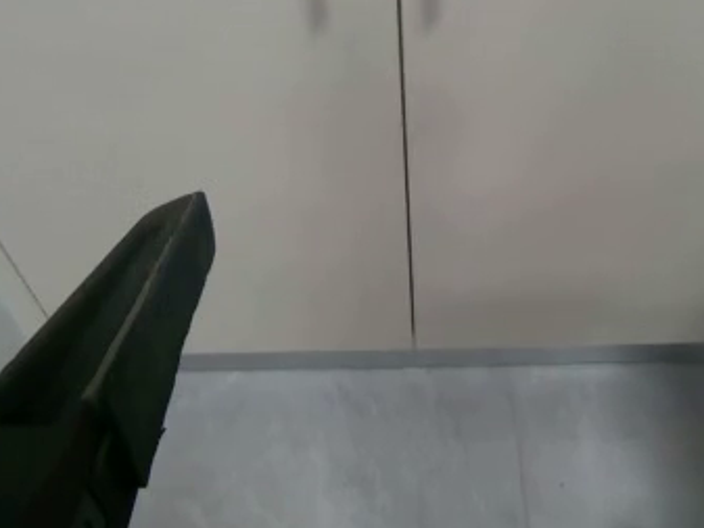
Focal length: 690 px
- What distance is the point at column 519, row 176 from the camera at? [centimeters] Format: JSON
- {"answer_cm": 58.9}
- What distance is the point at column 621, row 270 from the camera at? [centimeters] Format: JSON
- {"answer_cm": 66.8}
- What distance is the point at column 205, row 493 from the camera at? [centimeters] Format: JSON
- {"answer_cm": 79.9}
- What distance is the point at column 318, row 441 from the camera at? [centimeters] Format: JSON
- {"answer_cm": 82.8}
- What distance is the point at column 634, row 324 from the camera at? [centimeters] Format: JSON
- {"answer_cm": 72.8}
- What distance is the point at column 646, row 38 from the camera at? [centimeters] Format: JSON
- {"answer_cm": 48.7}
